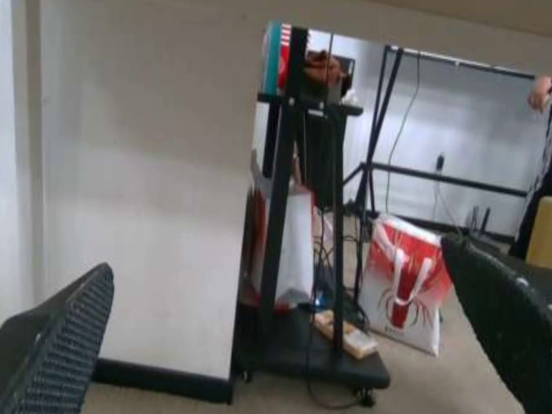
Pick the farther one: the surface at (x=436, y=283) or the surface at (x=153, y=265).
The surface at (x=436, y=283) lies farther out.
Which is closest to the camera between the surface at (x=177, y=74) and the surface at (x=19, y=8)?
Pretty sure it's the surface at (x=19, y=8).
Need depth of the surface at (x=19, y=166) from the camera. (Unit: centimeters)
71.7 centimeters from the camera.
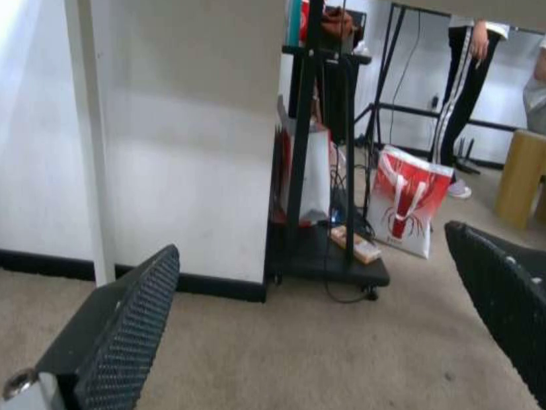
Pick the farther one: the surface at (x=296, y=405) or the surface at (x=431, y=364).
The surface at (x=431, y=364) lies farther out.
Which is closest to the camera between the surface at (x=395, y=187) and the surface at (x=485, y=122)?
Pretty sure it's the surface at (x=395, y=187).
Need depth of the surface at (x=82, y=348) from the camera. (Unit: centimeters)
7.0 centimeters from the camera.
